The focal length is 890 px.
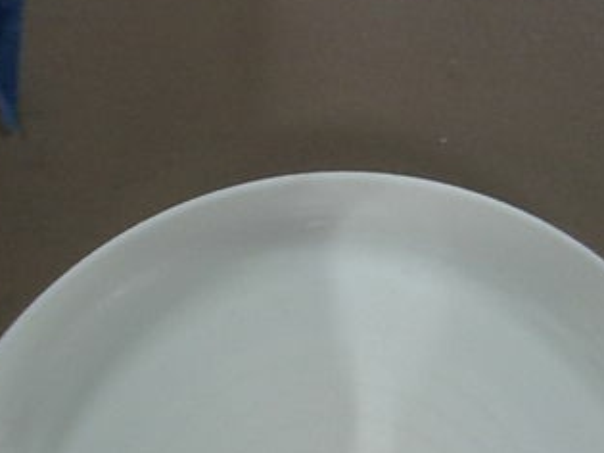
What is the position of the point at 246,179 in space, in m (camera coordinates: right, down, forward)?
(-0.013, -0.011, 0.209)

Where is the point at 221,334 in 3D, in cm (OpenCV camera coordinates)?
(-1.8, 2.4, 20.1)

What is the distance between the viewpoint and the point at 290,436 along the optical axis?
0.203 meters

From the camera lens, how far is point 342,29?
0.694 feet

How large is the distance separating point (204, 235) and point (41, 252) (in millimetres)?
40

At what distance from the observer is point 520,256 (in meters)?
0.200

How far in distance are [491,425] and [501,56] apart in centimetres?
8.8

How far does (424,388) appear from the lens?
206 mm

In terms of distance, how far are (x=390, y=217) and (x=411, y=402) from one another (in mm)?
43

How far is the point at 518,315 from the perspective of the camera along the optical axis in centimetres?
20.5

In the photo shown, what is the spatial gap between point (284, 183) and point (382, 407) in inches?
2.26

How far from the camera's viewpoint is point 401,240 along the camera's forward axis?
202 millimetres

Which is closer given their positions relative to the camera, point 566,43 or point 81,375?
point 81,375

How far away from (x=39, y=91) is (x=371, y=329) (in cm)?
9.4

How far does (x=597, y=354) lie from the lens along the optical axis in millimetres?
204

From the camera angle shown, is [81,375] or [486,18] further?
[486,18]

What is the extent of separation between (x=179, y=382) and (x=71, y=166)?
0.056 meters

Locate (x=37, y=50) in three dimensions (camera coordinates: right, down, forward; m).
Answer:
(-0.061, -0.040, 0.206)

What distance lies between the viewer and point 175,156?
0.681 feet

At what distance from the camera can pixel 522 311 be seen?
0.205 metres
